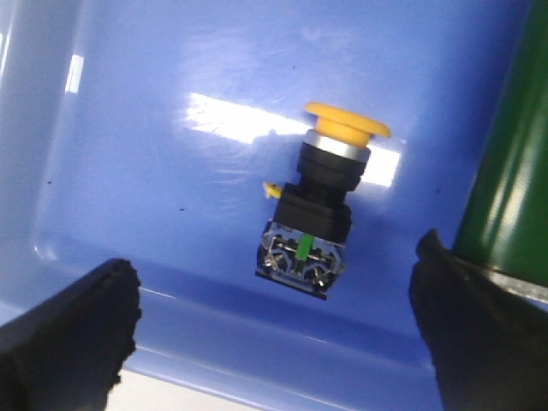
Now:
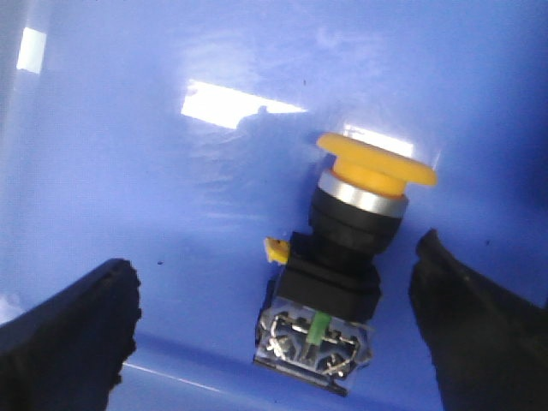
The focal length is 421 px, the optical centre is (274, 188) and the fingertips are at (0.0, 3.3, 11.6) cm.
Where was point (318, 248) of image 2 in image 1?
[305, 188]
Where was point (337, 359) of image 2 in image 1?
[319, 271]
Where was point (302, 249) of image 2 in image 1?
[292, 190]
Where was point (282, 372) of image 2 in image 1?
[278, 282]
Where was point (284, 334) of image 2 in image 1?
[279, 252]
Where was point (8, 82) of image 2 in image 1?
[57, 104]
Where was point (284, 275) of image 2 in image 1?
[278, 206]
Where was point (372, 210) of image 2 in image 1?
[343, 155]
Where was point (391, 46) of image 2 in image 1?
[360, 39]
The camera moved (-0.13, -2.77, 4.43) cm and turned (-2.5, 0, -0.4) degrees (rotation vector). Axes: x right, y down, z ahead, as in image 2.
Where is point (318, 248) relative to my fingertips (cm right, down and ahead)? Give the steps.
Same point in image 1: (305, 188)
Lens distortion: small
Without the rotation = (305, 188) rotated by (2.5, 0, 0.4) degrees = (305, 170)
Shift in y = 170 - 248 = -78 px
Pixels from centre = 170 - 188 = -18 px
Depth = (focal length × move down - pixels from centre × move ahead) / shift = (421 × (-2.77) - (-18) × 4.43) / (-78) = (-1166.17 - (-79.74)) / (-78) = -1086.43 / (-78) = 13.9 cm
Right of the camera = (x - centre x) × depth / focal length = (318 - 274) × 13.9 / 421 = 1.5 cm
Down from the camera = (y - centre y) × depth / focal length = (248 - 188) × 13.9 / 421 = 2.0 cm
From the fingertips = (right, down, depth) - fingertips = (1.5, 2.0, 13.9) - (0.0, 3.3, 11.6) = (1.5, -1.3, 2.3) cm
Between the fingers? no
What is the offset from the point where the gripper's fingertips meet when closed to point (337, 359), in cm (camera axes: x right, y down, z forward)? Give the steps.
Same point in image 1: (319, 271)
Lens distortion: small
Without the rotation = (319, 271) rotated by (2.5, 0, 0.4) degrees = (318, 252)
Shift in y = 252 - 359 = -107 px
Pixels from centre = 252 - 188 = 64 px
Depth = (focal length × move down - pixels from centre × move ahead) / shift = (421 × (-2.77) - 64 × 4.43) / (-107) = (-1166.17 - 283.52) / (-107) = -1449.69 / (-107) = 13.5 cm
Right of the camera = (x - centre x) × depth / focal length = (337 - 274) × 13.5 / 421 = 2.0 cm
Down from the camera = (y - centre y) × depth / focal length = (359 - 188) × 13.5 / 421 = 5.5 cm
From the fingertips = (right, down, depth) - fingertips = (2.0, 5.5, 13.5) - (0.0, 3.3, 11.6) = (2.0, 2.2, 1.9) cm
Between the fingers? no
